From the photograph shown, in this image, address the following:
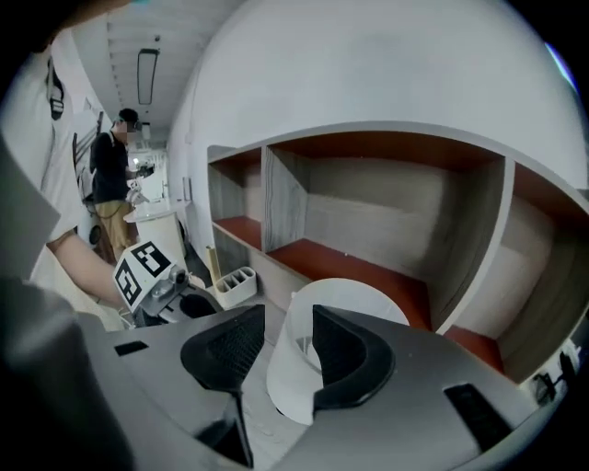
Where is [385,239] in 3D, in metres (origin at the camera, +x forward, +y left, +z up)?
(0.245, -0.177, -0.010)

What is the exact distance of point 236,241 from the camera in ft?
1.89

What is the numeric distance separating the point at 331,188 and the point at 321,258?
0.16 meters

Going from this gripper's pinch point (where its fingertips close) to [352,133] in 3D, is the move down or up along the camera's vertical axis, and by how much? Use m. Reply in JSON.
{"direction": "up", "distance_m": 0.169}

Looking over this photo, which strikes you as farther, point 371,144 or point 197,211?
point 197,211

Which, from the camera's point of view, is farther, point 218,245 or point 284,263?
point 218,245

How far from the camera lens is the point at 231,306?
53.7 cm

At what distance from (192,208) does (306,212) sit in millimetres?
1357

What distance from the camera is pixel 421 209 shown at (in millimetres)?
190

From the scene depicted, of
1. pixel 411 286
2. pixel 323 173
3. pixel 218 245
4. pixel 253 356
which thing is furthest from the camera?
pixel 218 245

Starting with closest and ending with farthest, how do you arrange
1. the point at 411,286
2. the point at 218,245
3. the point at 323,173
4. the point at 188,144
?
the point at 411,286, the point at 323,173, the point at 218,245, the point at 188,144

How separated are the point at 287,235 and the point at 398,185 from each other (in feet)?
0.83

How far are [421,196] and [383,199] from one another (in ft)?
0.23

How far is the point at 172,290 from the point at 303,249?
0.867 feet

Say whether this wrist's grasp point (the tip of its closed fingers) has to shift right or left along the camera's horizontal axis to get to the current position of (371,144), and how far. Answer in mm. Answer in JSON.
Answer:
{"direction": "right", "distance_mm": 111}

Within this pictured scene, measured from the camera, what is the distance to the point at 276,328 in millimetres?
478

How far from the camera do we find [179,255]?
998 mm

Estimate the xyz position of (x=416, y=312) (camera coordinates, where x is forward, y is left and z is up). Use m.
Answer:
(0.144, -0.172, -0.110)

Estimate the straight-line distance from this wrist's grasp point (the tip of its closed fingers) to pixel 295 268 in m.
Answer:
0.14

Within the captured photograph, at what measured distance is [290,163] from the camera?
26.7 centimetres

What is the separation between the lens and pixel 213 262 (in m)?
0.54

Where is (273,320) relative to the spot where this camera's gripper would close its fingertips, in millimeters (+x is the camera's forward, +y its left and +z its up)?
(404, 79, -297)

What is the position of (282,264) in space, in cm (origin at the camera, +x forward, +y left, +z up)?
(26.0, 2.4, -5.7)

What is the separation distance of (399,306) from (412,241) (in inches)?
4.89

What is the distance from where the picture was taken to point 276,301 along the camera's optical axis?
0.57 m

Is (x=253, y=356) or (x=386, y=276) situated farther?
(x=386, y=276)

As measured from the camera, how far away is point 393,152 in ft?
0.54
